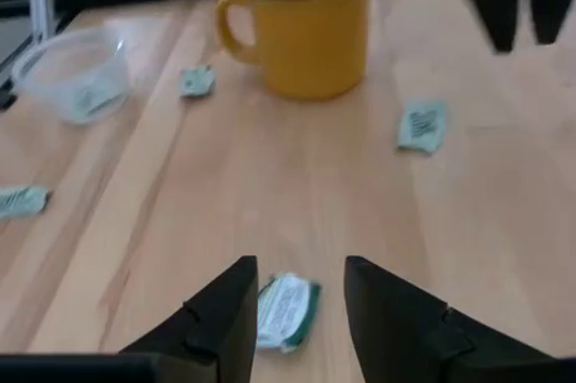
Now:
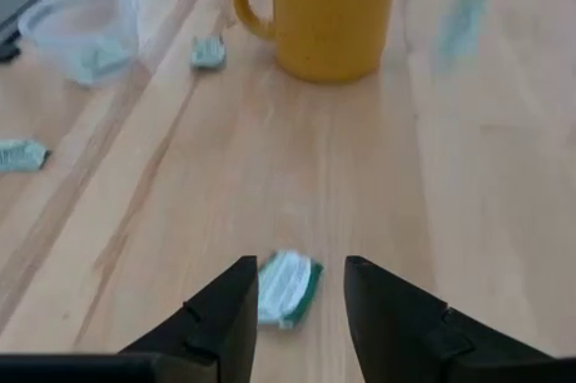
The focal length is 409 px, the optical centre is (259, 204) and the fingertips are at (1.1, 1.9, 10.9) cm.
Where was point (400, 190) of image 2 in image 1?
[392, 201]
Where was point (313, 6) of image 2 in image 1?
[291, 30]
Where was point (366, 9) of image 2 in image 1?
[343, 27]
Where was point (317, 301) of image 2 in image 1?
[318, 322]
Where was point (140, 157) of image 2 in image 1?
[138, 190]
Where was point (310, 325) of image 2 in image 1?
[312, 348]
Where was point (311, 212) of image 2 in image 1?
[306, 231]
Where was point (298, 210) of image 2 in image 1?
[294, 231]
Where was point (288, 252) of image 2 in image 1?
[286, 275]
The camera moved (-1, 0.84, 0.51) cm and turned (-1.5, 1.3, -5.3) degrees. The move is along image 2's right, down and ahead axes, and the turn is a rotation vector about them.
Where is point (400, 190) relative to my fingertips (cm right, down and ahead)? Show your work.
Match in image 1: (392, 201)
Lens distortion: small
With the camera's turn undone = (392, 201) rotated by (1.5, -1.3, 5.3) degrees = (382, 202)
Disparity in x = 382 − 400 = -18 px
Pixels from centre = 382 − 259 = 123 px
Depth = (focal length × move right − pixels from centre × move ahead) ÷ disparity = (409 × (-1) − 123 × 0.51) ÷ (-18) = (-409 − 62.73) ÷ (-18) = -471.73 ÷ (-18) = 26.2 cm
Right of the camera = (x − centre x) × depth ÷ focal length = (400 − 259) × 26.2 ÷ 409 = 9.0 cm
Down from the camera = (y − centre y) × depth ÷ focal length = (190 − 204) × 26.2 ÷ 409 = -0.9 cm
Offset = (right, down, depth) − fingertips = (9.0, -0.9, 26.2) − (1.1, 1.9, 10.9) = (7.9, -2.8, 15.3) cm
Would the fingertips close on that exact spot? no
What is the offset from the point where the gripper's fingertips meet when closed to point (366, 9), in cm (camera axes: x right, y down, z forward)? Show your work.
Match in image 1: (343, 27)
Lens distortion: small
With the camera's turn undone = (343, 27) rotated by (1.5, -1.3, 5.3) degrees = (351, 23)
Disparity in x = 351 − 366 = -15 px
Pixels from centre = 351 − 259 = 92 px
Depth = (focal length × move right − pixels from centre × move ahead) ÷ disparity = (409 × (-1) − 92 × 0.51) ÷ (-15) = (-409 − 46.92) ÷ (-15) = -455.92 ÷ (-15) = 30.4 cm
Right of the camera = (x − centre x) × depth ÷ focal length = (366 − 259) × 30.4 ÷ 409 = 8.0 cm
Down from the camera = (y − centre y) × depth ÷ focal length = (9 − 204) × 30.4 ÷ 409 = -14.5 cm
Offset = (right, down, depth) − fingertips = (8.0, -14.5, 30.4) − (1.1, 1.9, 10.9) = (6.9, -16.4, 19.5) cm
Would the fingertips close on that exact spot? no
